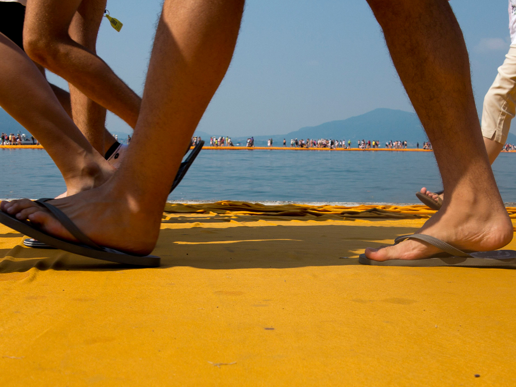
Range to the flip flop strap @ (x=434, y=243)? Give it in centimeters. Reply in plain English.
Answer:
The range from the camera to the flip flop strap @ (x=434, y=243) is 110.9 cm.
